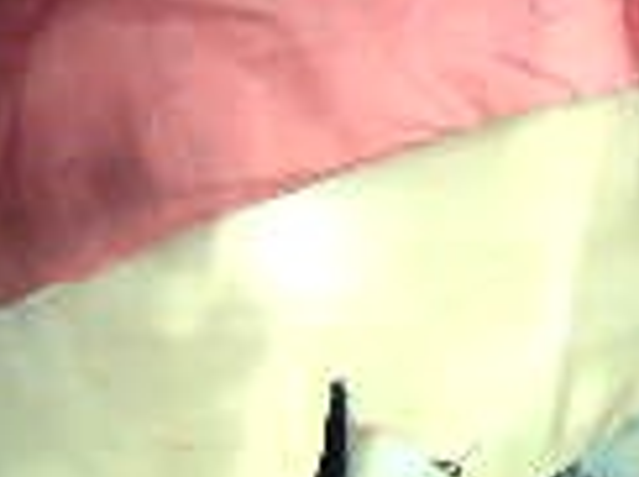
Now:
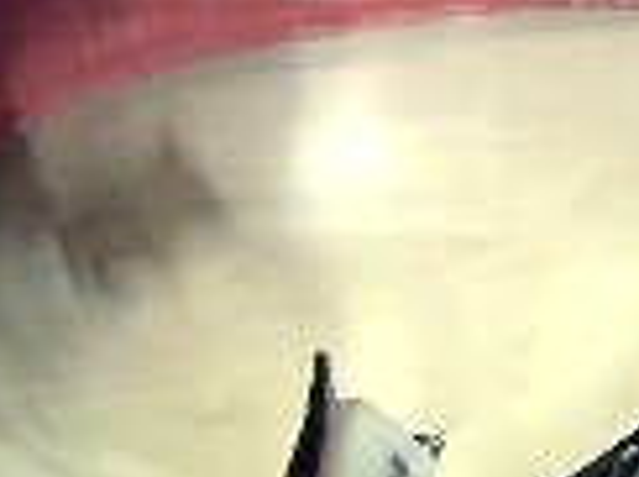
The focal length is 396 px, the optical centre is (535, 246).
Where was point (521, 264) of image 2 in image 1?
[406, 340]
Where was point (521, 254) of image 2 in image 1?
[406, 332]
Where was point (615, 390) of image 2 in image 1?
[507, 443]
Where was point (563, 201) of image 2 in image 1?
[438, 295]
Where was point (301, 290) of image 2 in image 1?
[251, 352]
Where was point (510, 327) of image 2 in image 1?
[401, 386]
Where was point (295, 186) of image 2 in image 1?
[250, 287]
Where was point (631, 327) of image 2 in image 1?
[514, 390]
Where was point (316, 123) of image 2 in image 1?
[264, 250]
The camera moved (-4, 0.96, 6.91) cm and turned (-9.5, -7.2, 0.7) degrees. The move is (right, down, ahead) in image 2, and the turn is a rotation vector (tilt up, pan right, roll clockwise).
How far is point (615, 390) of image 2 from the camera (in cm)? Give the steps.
Same point in image 1: (507, 443)
Lens distortion: too large to triangulate
Depth by eye ≈ 28.9 cm
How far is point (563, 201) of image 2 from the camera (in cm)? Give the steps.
Same point in image 1: (438, 295)
Lens distortion: small
Without the rotation = (438, 295) rotated by (9.5, 7.2, -0.7) degrees = (490, 229)
Shift in x = 490 - 563 = -73 px
Pixels from centre = 490 - 535 = -45 px
Depth = (focal length * move right - pixels from centre * move ahead) / shift = (396 * (-4) - (-45) * 6.91) / (-73) = (-1584 - (-310.95)) / (-73) = -1273.05 / (-73) = 17.4 cm
